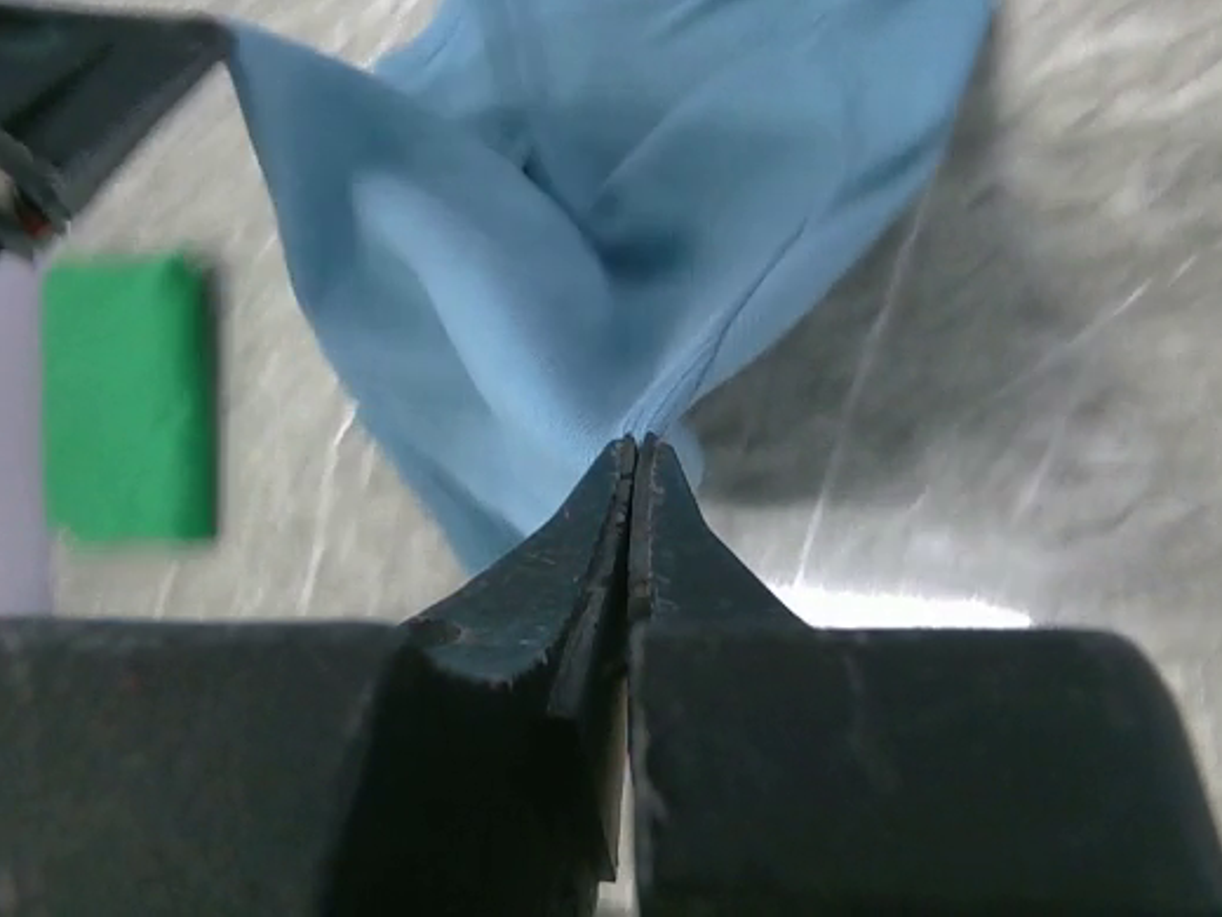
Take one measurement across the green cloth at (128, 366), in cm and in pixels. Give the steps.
Physical size ≈ 17.8 cm
Edge pixels: (126, 260), (132, 542)
Size in the image = √((132 − 126)² + (542 − 260)²) = 282 px
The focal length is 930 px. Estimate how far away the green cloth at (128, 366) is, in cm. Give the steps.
Depth = focal length × physical size / size in the image = 930 × 17.8 / 282 = 58.7 cm
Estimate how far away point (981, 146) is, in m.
0.334
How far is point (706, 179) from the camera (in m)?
0.385
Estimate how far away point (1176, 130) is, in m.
0.301
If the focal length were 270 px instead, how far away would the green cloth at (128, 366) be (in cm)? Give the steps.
Depth = focal length × physical size / size in the image = 270 × 17.8 / 282 = 17.0 cm
